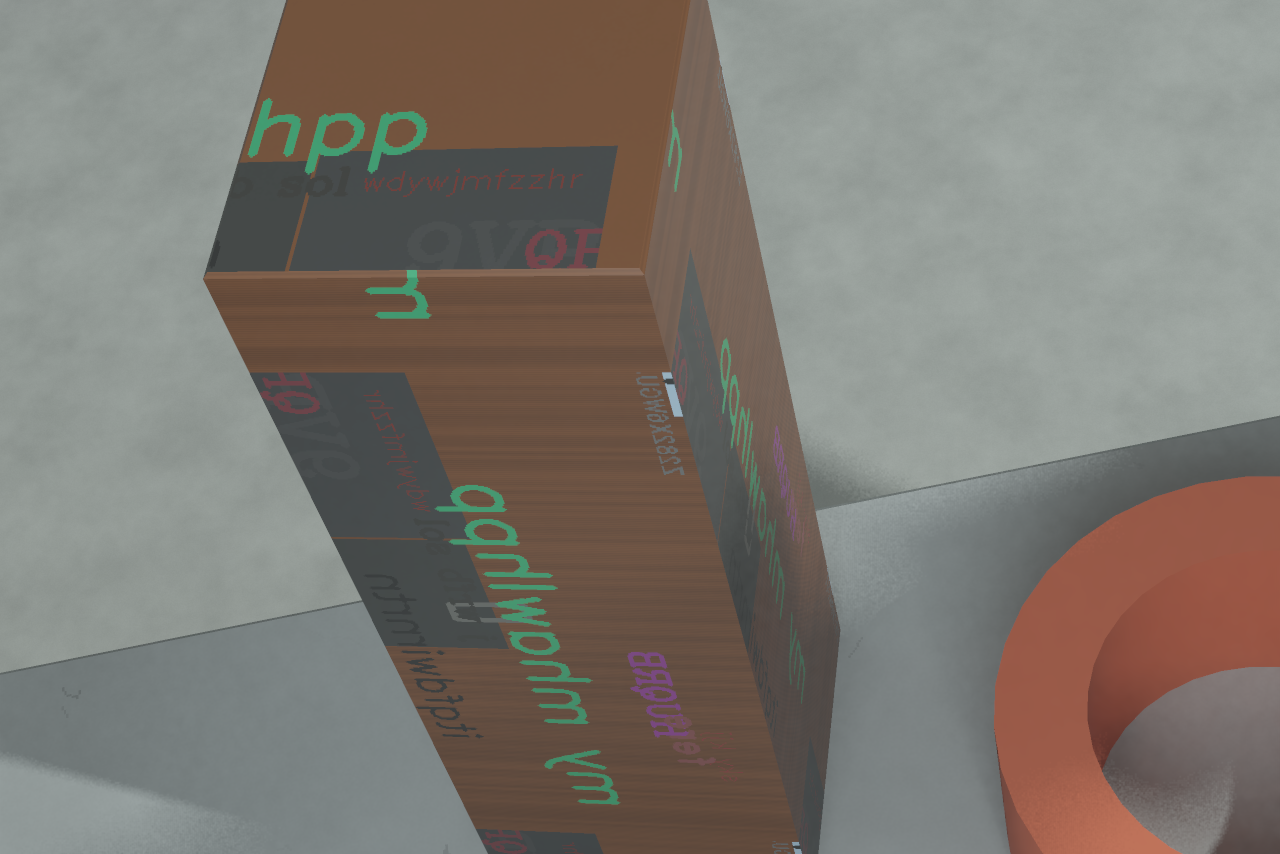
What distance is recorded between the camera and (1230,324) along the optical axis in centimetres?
157.9

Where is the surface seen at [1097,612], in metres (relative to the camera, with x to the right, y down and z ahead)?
(0.095, 0.039, 0.517)

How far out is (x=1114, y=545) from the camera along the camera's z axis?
1.725 feet

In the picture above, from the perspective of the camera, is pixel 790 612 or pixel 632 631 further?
pixel 790 612

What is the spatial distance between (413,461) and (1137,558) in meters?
0.177

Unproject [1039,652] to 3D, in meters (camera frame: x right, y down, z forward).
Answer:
(0.083, 0.047, 0.514)

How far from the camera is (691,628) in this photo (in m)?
0.454

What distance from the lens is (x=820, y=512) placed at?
60.2cm

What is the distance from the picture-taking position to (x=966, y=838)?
0.545 metres

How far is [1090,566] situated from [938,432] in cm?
105.0

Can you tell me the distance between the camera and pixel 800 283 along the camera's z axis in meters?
1.661

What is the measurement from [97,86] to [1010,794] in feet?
4.993

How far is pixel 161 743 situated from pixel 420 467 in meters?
0.203

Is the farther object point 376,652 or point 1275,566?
point 376,652

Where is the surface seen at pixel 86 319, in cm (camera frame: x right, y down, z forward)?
(-39.2, -7.6, 175.6)

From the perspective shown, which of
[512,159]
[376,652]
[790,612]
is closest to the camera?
[512,159]

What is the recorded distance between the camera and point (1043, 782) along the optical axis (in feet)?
1.628

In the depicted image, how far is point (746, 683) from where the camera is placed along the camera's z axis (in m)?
0.468

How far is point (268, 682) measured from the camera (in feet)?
1.972

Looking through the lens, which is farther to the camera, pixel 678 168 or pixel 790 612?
pixel 790 612

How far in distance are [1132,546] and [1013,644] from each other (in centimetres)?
3.4

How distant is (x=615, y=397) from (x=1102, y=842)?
0.156 meters

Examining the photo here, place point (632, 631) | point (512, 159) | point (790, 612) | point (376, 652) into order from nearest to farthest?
point (512, 159) < point (632, 631) < point (790, 612) < point (376, 652)
